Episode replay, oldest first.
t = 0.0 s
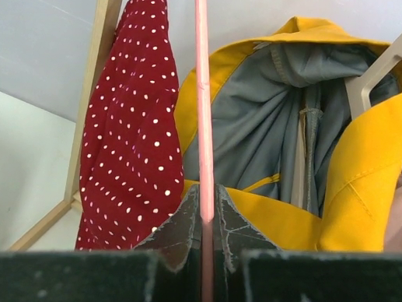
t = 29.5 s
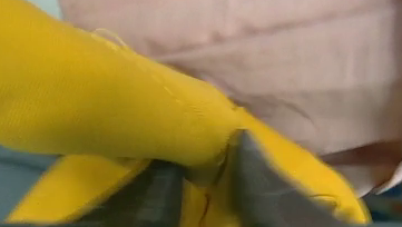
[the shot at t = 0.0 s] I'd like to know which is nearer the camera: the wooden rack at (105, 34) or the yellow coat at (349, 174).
yellow coat
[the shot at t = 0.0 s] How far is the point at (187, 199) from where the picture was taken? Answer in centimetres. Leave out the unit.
12.0
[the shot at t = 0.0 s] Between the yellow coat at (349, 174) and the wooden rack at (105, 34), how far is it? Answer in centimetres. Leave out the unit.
27.6
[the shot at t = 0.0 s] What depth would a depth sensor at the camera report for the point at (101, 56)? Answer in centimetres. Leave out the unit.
37.2
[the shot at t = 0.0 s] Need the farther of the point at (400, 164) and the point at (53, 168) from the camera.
point at (53, 168)
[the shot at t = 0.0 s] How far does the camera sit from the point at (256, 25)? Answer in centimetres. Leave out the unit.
49.8
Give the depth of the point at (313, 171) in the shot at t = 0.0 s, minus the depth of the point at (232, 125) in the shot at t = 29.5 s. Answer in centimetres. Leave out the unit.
19.8
